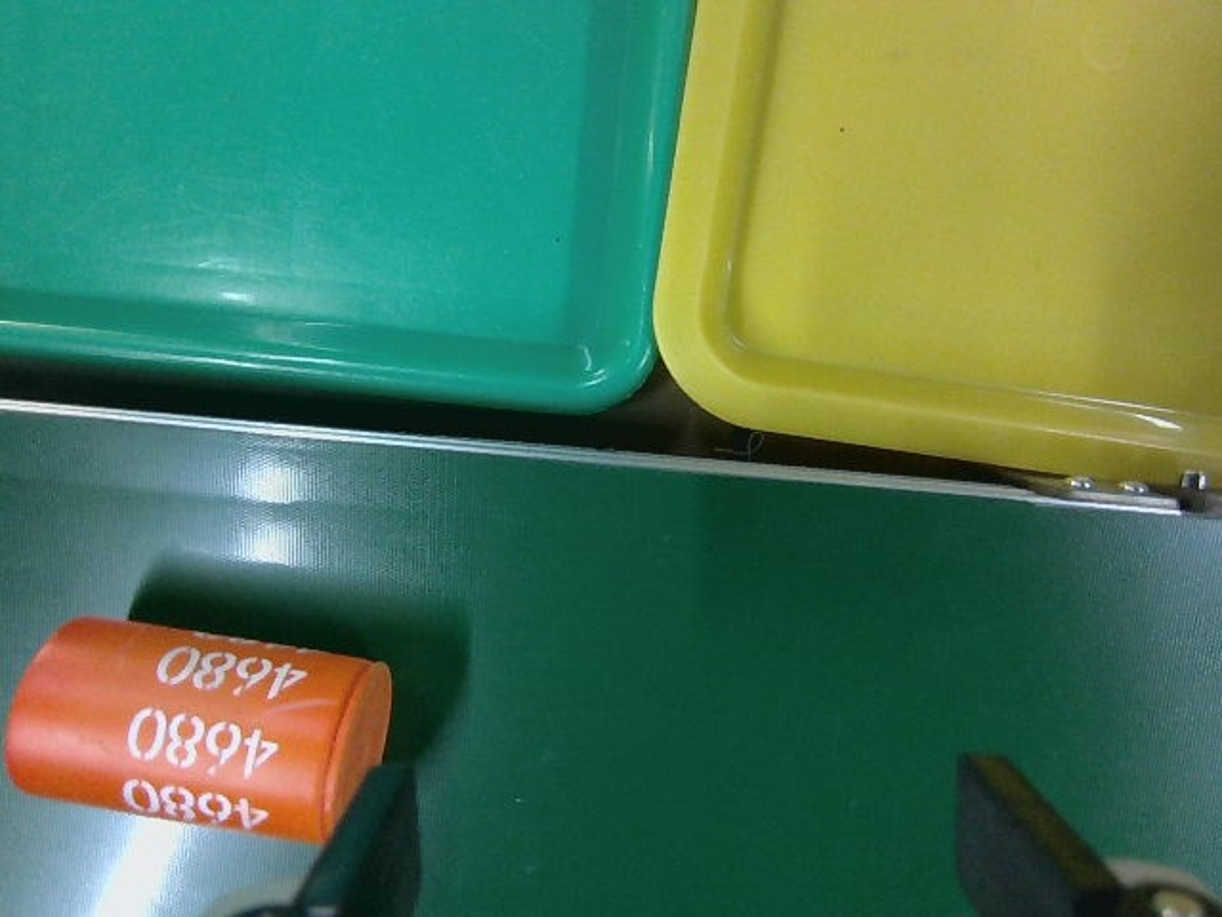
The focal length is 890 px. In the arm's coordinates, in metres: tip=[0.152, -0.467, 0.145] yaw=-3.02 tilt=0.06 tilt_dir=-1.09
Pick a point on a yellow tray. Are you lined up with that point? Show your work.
Yellow tray: at (944, 243)
Where the gripper would land: (665, 654)
Offset right in the image ~ 0.095 m
Offset up in the image ~ 0.118 m
Image right, in the arm's axes = (cos(yaw), sin(yaw)) = (cos(-3.02), sin(-3.02)) = (-0.993, -0.121)
Image up, in the arm's axes = (-sin(yaw), cos(yaw)) = (0.121, -0.993)
Move = offset right * image right + offset up * image up = 0.095 * (-0.993, -0.121) + 0.118 * (0.121, -0.993) = (-0.080, -0.129) m
Goal = tip + move = (0.152, -0.467) + (-0.080, -0.129) = (0.072, -0.596) m
Length of the move = sqrt((-0.080)**2 + (-0.129)**2) = 0.152 m
Lined up (within 0.02 m)? 0.152 >= 0.02, so no
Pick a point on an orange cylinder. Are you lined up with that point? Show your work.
Orange cylinder: at (155, 721)
Where the gripper would land: (665, 654)
Offset right in the image ~ -0.121 m
Offset up in the image ~ -0.004 m
Image right, in the arm's axes = (cos(yaw), sin(yaw)) = (cos(-3.02), sin(-3.02)) = (-0.993, -0.121)
Image up, in the arm's axes = (-sin(yaw), cos(yaw)) = (0.121, -0.993)
Move = offset right * image right + offset up * image up = -0.121 * (-0.993, -0.121) + (-0.004) * (0.121, -0.993) = (0.120, 0.019) m
Goal = tip + move = (0.152, -0.467) + (0.120, 0.019) = (0.272, -0.448) m
Length of the move = sqrt(0.120**2 + 0.019**2) = 0.121 m
Lined up (within 0.02 m)? 0.121 >= 0.02, so no
